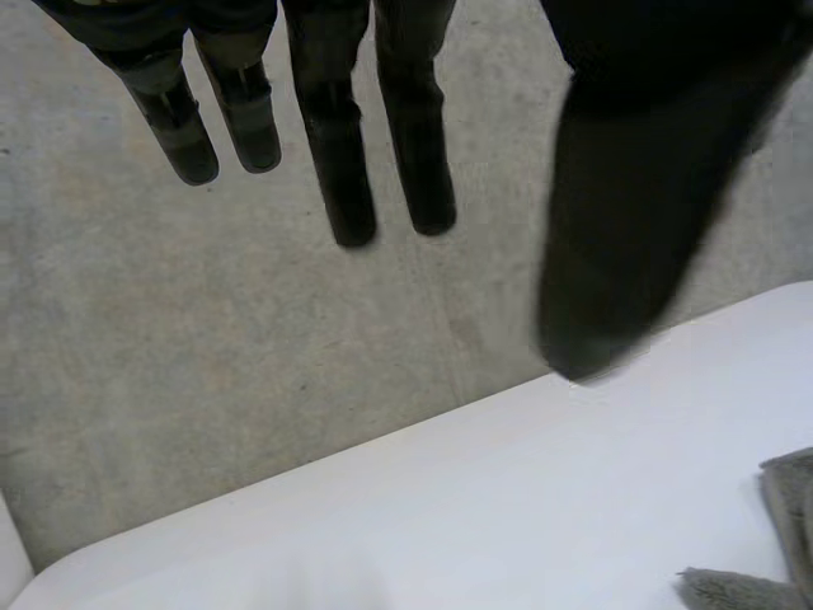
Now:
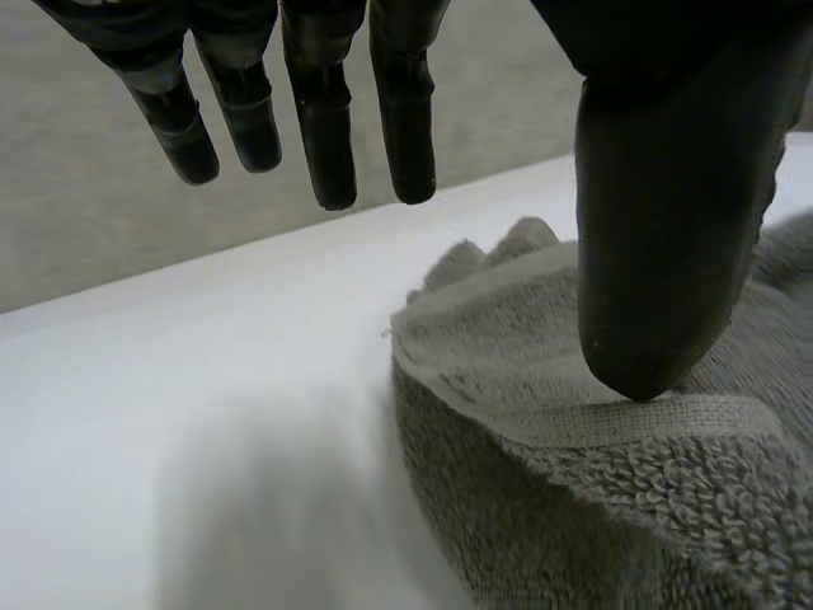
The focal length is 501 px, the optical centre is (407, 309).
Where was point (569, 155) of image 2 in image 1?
[698, 318]
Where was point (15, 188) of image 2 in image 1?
[158, 406]
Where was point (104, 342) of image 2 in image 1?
[225, 589]
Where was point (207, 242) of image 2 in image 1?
[325, 443]
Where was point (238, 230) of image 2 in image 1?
[355, 429]
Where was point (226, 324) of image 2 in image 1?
[350, 570]
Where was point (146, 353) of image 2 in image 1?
out of view
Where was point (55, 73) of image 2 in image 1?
[200, 302]
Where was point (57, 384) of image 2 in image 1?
out of view
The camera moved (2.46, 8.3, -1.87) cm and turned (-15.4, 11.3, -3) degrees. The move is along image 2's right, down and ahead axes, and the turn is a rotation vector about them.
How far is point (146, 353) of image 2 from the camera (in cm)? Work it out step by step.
Match in image 1: out of view, so can't triangulate
Depth by eye: about 41.9 cm
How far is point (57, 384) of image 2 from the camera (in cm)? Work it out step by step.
Match in image 1: out of view, so can't triangulate
Depth by eye: about 39.3 cm
